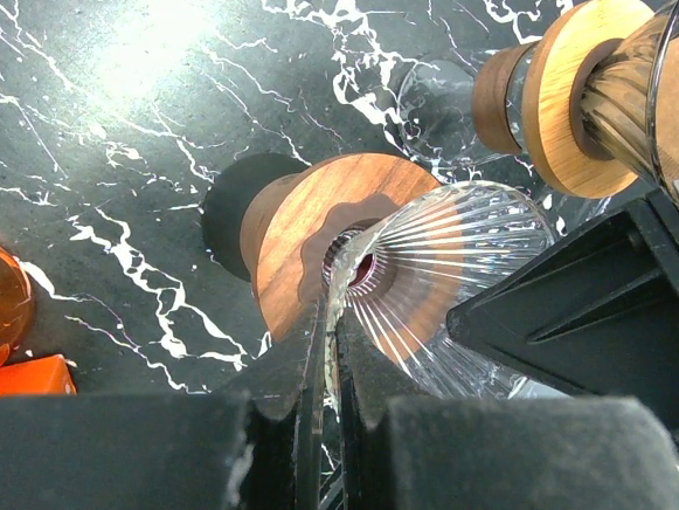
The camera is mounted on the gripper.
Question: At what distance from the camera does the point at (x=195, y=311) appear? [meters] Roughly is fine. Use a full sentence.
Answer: In camera coordinates, the point at (x=195, y=311) has a depth of 0.32 m.

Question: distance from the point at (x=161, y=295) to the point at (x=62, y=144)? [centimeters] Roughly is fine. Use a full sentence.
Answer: A straight line from the point at (x=161, y=295) to the point at (x=62, y=144) would be 11 cm long.

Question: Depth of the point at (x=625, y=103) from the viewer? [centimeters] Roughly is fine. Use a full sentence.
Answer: The camera is separated from the point at (x=625, y=103) by 19 cm.

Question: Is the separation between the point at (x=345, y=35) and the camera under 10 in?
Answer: No.

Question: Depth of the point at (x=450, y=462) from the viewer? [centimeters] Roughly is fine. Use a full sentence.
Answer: The camera is separated from the point at (x=450, y=462) by 3 cm.

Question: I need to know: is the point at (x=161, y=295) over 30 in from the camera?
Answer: No.

